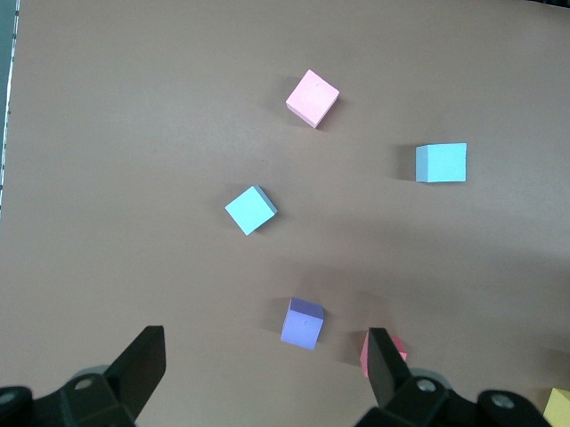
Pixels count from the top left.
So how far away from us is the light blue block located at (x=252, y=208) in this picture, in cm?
57.2 cm
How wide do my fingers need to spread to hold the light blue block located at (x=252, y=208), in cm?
6.5 cm
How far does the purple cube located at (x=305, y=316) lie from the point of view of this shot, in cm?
59.2 cm
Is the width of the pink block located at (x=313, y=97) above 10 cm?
no
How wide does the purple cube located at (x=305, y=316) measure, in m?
0.063 m
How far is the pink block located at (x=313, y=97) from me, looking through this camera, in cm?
54.5 cm
